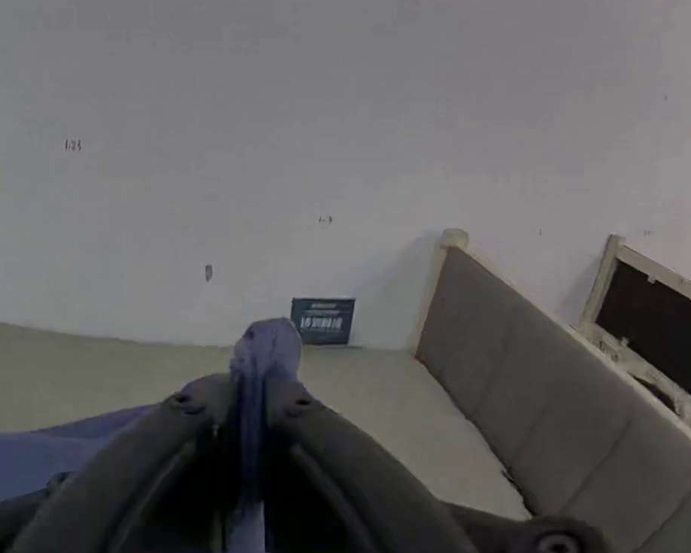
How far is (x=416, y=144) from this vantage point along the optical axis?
1.023 metres

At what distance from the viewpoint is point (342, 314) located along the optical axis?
1.164 meters

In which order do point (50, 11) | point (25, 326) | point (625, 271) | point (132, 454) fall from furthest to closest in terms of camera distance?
point (625, 271) > point (25, 326) > point (50, 11) > point (132, 454)

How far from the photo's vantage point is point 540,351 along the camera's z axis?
2.499 feet

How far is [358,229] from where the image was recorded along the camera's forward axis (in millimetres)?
1069

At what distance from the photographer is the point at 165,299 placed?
975mm

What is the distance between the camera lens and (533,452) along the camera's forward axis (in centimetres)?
72.5

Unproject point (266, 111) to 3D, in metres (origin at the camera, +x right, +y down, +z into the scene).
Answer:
(-0.166, -0.356, 0.866)

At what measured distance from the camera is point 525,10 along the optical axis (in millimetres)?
965

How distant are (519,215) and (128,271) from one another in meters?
1.098

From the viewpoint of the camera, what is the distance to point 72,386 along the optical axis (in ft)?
2.445

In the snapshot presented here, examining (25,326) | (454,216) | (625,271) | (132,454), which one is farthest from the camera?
(625,271)

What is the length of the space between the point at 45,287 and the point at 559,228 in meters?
1.515

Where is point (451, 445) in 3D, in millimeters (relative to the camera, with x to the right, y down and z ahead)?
(223, 345, 831)

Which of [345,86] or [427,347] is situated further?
[427,347]

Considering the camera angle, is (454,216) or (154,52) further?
(454,216)

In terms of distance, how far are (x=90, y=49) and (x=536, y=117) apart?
3.847 feet

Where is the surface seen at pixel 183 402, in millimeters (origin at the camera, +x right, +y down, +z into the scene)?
(-37, 31, 94)

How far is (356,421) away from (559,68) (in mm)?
1090

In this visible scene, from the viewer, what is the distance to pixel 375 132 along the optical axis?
97.4 centimetres

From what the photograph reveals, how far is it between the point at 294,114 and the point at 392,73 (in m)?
0.260

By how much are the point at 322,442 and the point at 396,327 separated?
1.185 metres

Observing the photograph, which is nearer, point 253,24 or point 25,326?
point 253,24
